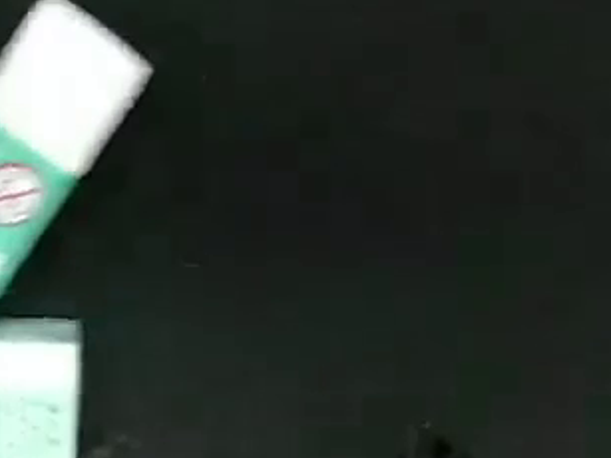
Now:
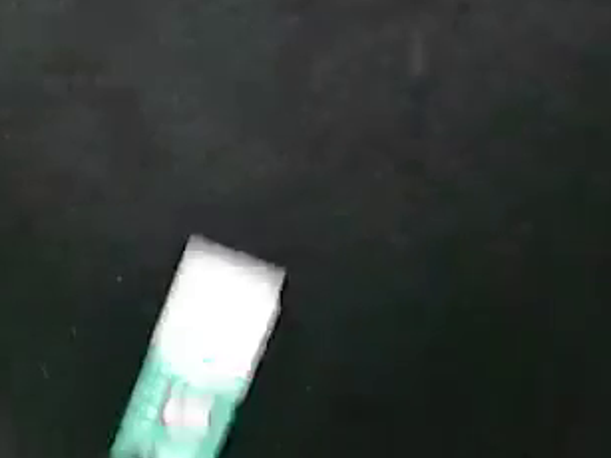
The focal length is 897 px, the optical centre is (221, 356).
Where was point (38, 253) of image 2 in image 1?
out of view
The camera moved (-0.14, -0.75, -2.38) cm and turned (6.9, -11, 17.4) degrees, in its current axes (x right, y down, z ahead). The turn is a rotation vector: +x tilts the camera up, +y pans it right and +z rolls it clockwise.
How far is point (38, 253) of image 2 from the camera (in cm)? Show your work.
Match in image 1: out of view, so can't triangulate
Depth by eye ~ 19.4 cm
